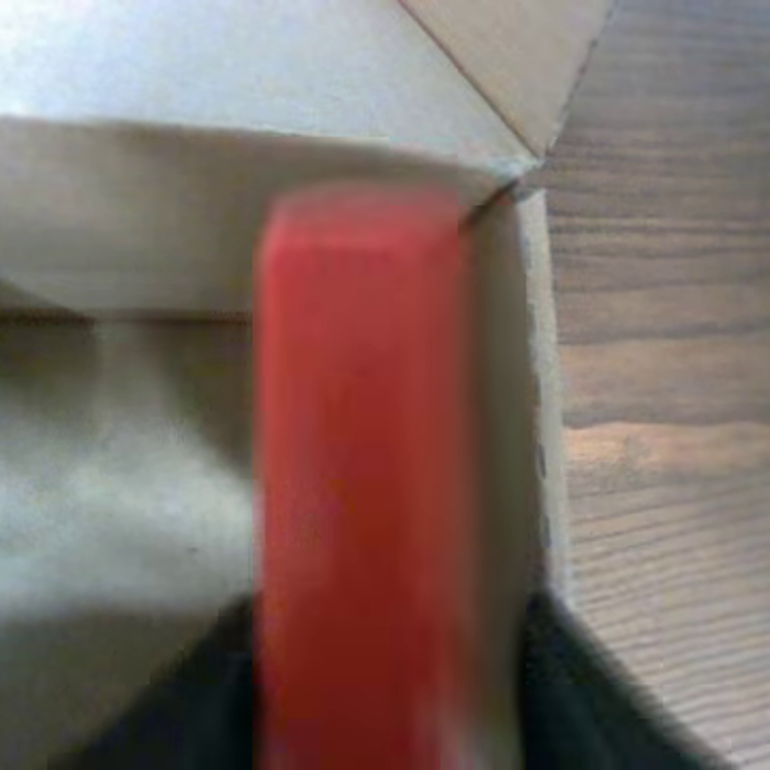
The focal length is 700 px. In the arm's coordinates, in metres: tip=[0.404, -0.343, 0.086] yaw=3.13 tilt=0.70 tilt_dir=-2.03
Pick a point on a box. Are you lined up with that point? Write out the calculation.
Box: at (1, 167)
Spot straight below the gripper: (269, 568)
Gap right in the image ≈ -0.053 m
Gap up in the image ≈ 0.060 m
Image right, in the arm's axes = (cos(yaw), sin(yaw)) = (cos(3.13), sin(3.13)) = (-1.000, 0.012)
Image up, in the arm's axes = (-sin(yaw), cos(yaw)) = (-0.012, -1.000)
Move = gap right · image right + gap up · image up = -0.053 · (-1.000, 0.012) + 0.060 · (-0.012, -1.000) = (0.052, -0.061) m
Goal = tip + move = (0.404, -0.343) + (0.052, -0.061) = (0.456, -0.404) m
Distance to move = √(0.052² + (-0.061)²) = 0.080 m
Lined up (within 0.02 m)? 0.080 ≥ 0.02, so no
